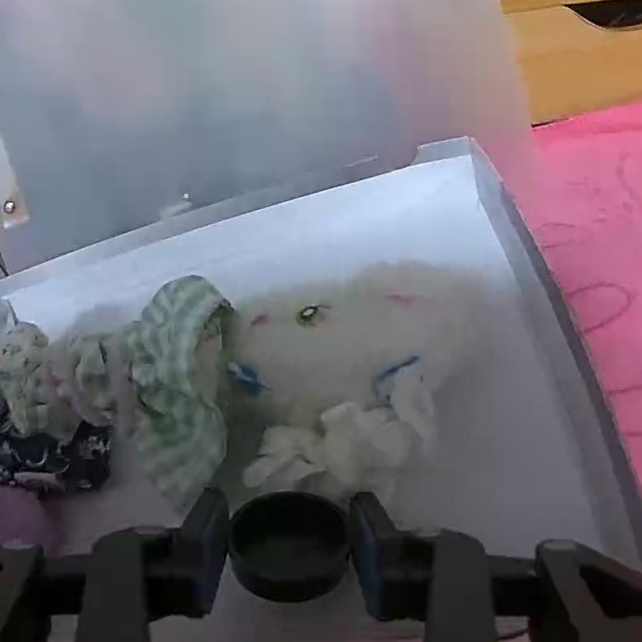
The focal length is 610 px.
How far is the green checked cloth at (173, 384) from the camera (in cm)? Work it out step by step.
True size ≈ 7.1 cm
Opposite edges: (168, 499), (179, 278)
Size in pixels = √((179 - 168)² + (499 - 278)²) = 221 px
Depth = focal length × true size / size in pixels = 610 × 7.1 / 221 = 19.6 cm
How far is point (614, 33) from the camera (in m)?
0.266
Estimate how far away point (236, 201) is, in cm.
30.1
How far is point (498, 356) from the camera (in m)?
0.203
